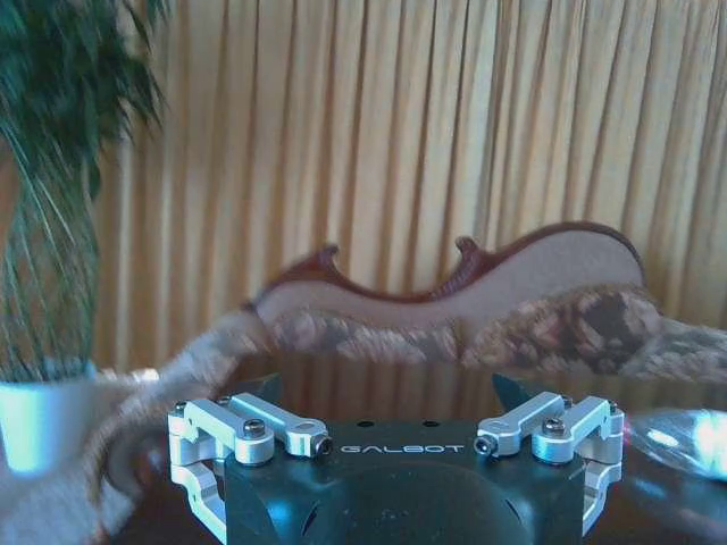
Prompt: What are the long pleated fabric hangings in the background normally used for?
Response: Covering windows and blocking light

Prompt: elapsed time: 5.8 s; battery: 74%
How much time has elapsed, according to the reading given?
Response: 5.8 s

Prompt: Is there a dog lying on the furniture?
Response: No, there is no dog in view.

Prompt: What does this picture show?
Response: A robot gripper is in front of an ornate sofa with floral upholstery, with long curtains behind it and a potted plant to the left.

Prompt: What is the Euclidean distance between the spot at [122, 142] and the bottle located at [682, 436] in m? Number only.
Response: 2.35

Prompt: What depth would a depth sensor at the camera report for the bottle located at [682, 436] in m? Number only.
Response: 0.43

